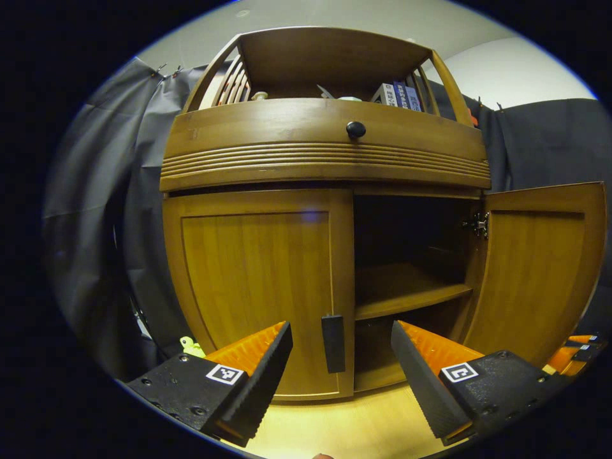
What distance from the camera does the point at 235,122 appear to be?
0.230 metres

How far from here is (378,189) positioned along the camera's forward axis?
0.252 metres

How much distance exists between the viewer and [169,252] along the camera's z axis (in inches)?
9.82

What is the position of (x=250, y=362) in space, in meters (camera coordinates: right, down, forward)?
(-0.034, 0.081, 0.086)

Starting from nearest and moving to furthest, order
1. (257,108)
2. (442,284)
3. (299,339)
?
1. (257,108)
2. (299,339)
3. (442,284)

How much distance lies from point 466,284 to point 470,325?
109 millimetres

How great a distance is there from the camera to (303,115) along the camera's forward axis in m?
0.231

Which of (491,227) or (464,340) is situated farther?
(464,340)

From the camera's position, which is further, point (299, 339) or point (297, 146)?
point (299, 339)

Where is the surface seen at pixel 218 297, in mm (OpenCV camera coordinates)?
(-131, 108, 262)

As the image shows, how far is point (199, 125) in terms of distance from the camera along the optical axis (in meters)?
0.228

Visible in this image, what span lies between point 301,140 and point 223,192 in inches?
4.82

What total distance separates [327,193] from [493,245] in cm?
29.7

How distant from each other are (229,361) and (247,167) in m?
0.225

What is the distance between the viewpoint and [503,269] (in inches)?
8.21

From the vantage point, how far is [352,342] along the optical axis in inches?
11.02

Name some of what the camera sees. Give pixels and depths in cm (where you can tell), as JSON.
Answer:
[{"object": "top shelf", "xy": [308, 70]}, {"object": "cabinet", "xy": [323, 146], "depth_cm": 23.5}]

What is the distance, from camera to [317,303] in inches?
10.63
